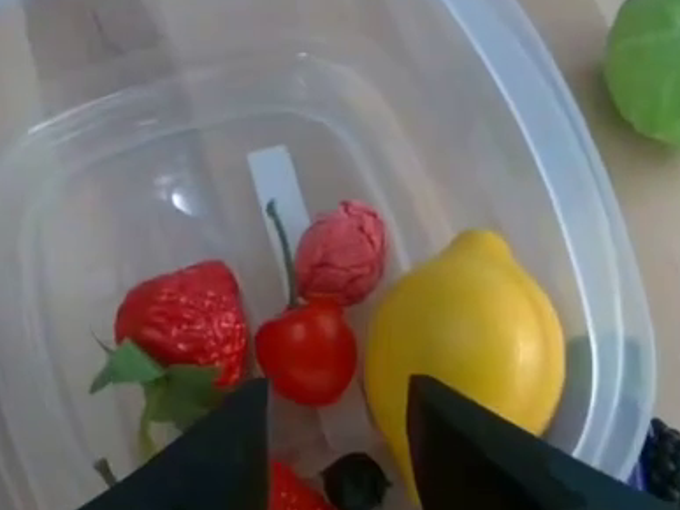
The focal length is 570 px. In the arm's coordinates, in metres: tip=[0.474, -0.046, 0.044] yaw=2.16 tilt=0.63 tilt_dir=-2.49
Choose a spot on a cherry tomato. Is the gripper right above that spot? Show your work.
Cherry tomato: pixel (308, 350)
Going straight down, the gripper lands at: (339, 418)
Gap right in the picture ~ -0.007 m
Gap up in the picture ~ 0.012 m
Picture right, in the arm's axes = (cos(yaw), sin(yaw)) = (cos(2.16), sin(2.16)) = (-0.556, 0.831)
Picture up, in the arm's axes = (-sin(yaw), cos(yaw)) = (-0.831, -0.556)
Move = gap right * picture right + gap up * picture up = -0.007 * (-0.556, 0.831) + 0.012 * (-0.831, -0.556) = (-0.006, -0.012) m
Goal = tip + move = (0.474, -0.046) + (-0.006, -0.012) = (0.468, -0.058) m
Length of the move = sqrt((-0.006)**2 + (-0.012)**2) = 0.013 m
Lined up (within 0.02 m)? 0.013 < 0.02, so yes
